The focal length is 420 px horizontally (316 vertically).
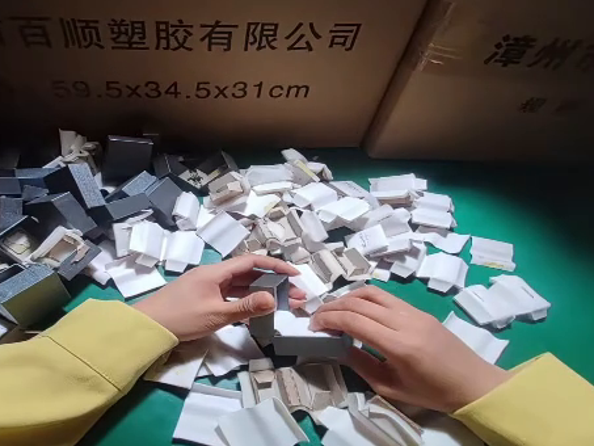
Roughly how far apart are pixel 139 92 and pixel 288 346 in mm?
376

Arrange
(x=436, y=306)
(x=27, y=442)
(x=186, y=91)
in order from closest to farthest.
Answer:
(x=27, y=442) < (x=436, y=306) < (x=186, y=91)

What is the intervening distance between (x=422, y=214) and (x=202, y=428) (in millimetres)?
348

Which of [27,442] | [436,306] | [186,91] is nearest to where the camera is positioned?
[27,442]

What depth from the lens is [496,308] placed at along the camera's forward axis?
15.58 inches

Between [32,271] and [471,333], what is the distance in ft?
1.203

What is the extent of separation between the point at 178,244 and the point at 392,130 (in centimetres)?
32.6

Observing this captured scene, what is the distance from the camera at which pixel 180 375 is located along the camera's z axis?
29.0 cm

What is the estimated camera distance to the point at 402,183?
19.82 inches

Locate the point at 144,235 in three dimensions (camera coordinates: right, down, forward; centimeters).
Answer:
(-14.0, 1.5, 36.6)

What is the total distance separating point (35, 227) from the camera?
354 millimetres

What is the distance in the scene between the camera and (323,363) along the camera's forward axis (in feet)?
1.042

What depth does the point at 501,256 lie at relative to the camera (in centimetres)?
46.8

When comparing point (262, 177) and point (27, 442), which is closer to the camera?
point (27, 442)

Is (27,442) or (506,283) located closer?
(27,442)

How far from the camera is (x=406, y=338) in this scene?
28.0 centimetres

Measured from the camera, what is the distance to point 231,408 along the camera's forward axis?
28.8 cm

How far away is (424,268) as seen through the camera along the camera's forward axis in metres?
0.430

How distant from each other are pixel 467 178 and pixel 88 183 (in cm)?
48.5

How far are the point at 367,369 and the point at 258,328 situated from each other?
3.34 inches

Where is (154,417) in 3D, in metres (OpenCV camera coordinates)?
(-0.099, 0.180, 0.276)

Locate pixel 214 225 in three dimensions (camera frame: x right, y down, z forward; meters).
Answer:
(-0.083, 0.003, 0.411)

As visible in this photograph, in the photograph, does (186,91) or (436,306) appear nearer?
(436,306)
